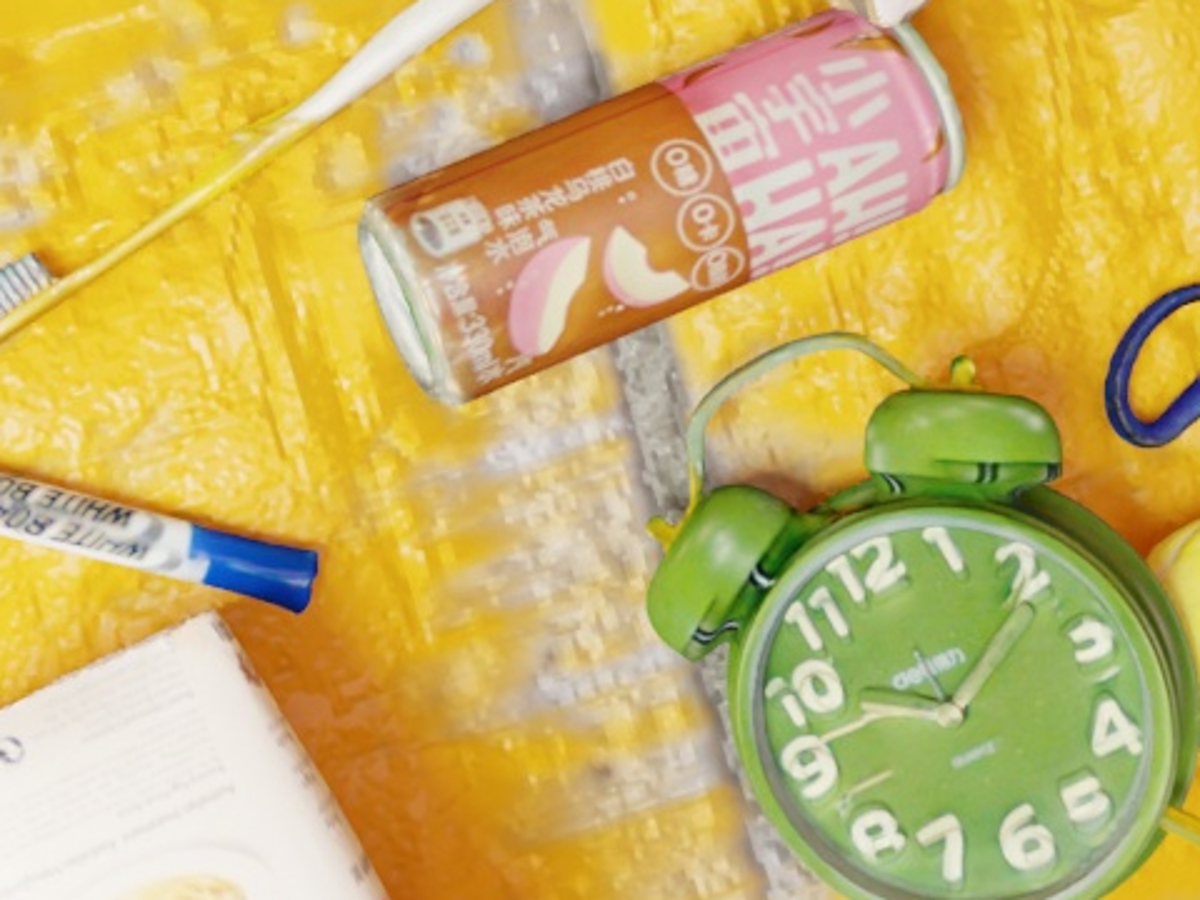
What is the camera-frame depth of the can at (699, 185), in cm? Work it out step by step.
Opposite edges: (380, 315), (944, 77)
True size parallel to the image plane ≈ 15.6 cm
Size in pixels = √((944 − 380)² + (315 − 77)²) = 612 px
Focal length ≈ 2290 px
Distance = focal length × true size / size in pixels = 2290 × 15.6 / 612 = 58.4 cm
